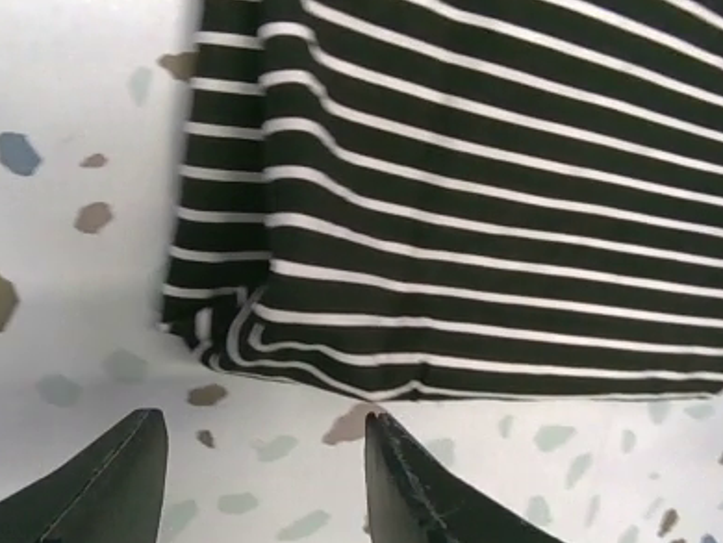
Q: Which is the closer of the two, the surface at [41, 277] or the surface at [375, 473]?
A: The surface at [375, 473]
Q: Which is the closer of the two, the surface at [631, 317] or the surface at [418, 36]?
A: The surface at [418, 36]
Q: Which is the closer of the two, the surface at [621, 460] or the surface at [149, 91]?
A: The surface at [149, 91]
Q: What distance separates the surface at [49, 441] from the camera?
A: 0.164 meters
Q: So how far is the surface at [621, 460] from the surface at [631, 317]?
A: 0.070 meters
